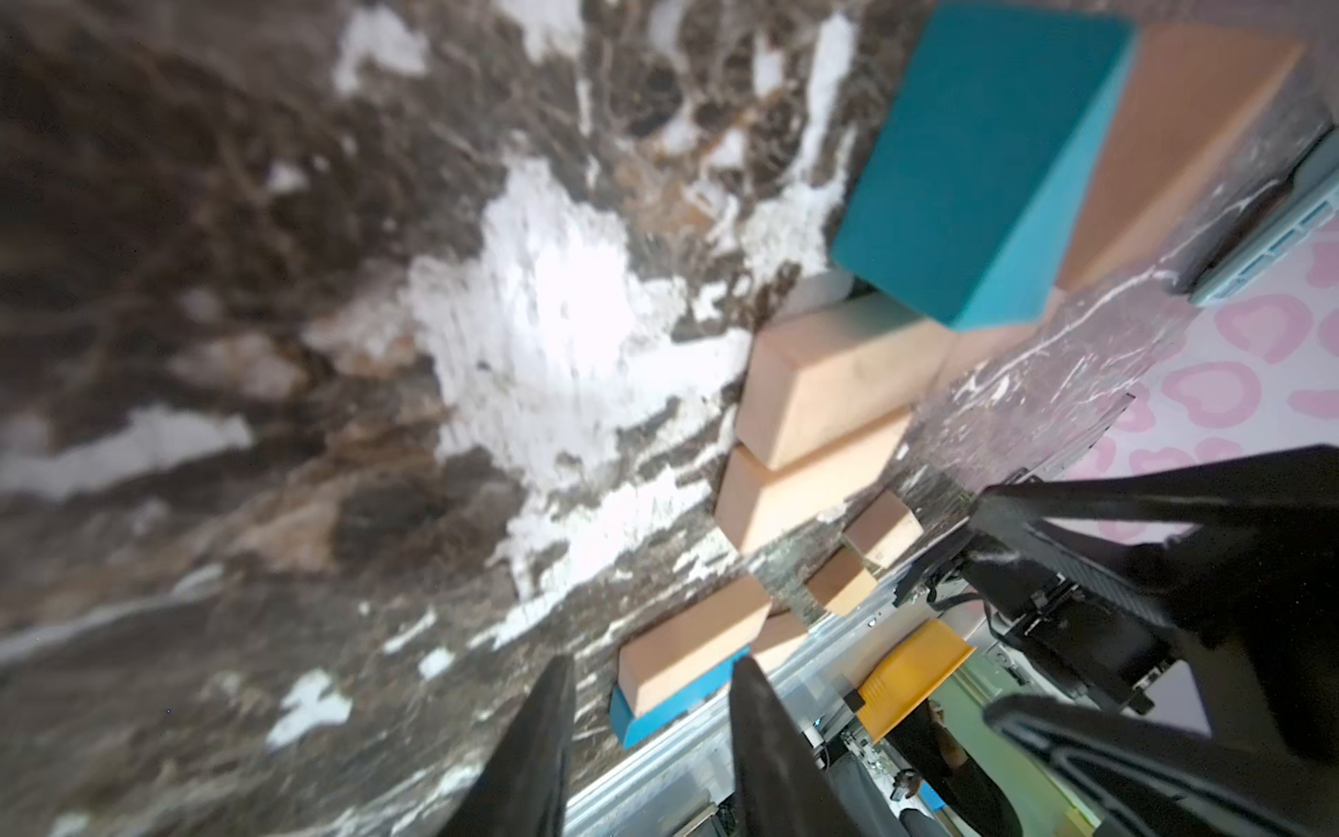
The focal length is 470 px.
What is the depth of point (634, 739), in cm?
18.9
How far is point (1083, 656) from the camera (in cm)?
35.8
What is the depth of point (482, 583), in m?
0.101
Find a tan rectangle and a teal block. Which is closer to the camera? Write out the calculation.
Tan rectangle: at (685, 646), depth ≈ 16.4 cm
Teal block: at (964, 204), depth ≈ 7.6 cm
Compare the depths: 7.6 < 16.4
Closer: teal block
